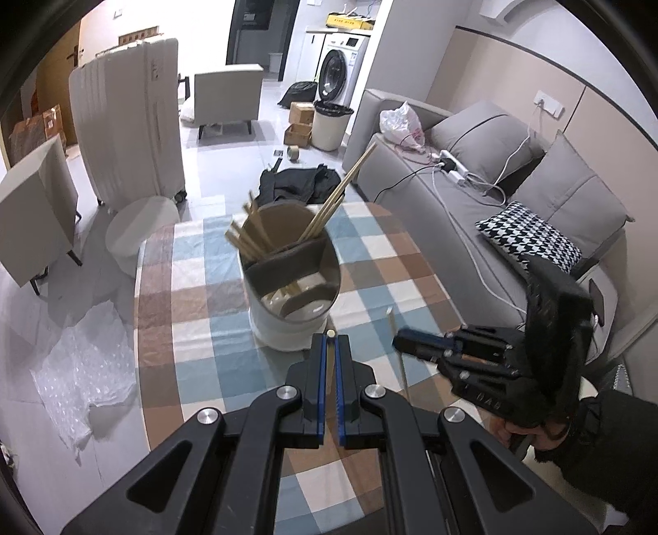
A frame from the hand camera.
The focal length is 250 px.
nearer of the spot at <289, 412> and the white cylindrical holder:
The spot at <289, 412>.
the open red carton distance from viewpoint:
Not in view.
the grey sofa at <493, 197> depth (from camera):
34.1 inches.
